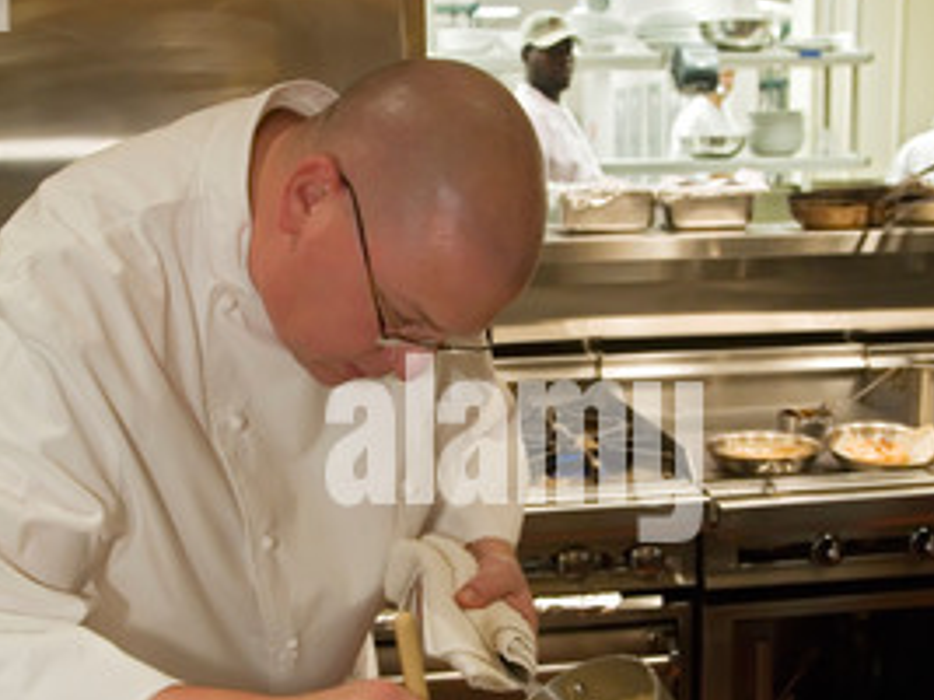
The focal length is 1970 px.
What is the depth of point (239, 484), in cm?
153.8
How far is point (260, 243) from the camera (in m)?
1.479
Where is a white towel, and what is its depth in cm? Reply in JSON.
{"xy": [456, 624], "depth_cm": 143.7}
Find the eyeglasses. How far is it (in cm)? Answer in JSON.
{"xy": [397, 330], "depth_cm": 142.7}
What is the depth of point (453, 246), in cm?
134.7
